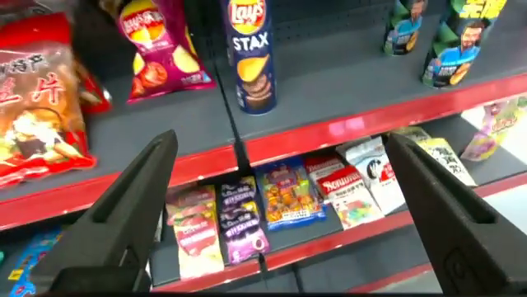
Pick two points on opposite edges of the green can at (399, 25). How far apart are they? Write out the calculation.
Actual size: about 5.9 cm
Edges: (388, 22), (418, 30)
Size in the image = sqrt((418 - 388)^2 + (30 - 22)^2) = 31 px
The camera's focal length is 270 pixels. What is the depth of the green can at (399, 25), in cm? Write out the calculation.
Distance = focal length * actual size / size in the image = 270 * 5.9 / 31 = 51.4 cm
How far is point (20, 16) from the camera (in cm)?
44.3
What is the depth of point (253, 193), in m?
0.810
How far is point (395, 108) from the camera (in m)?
0.441
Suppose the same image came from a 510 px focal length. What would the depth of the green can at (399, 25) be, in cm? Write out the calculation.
Distance = focal length * actual size / size in the image = 510 * 5.9 / 31 = 97.1 cm
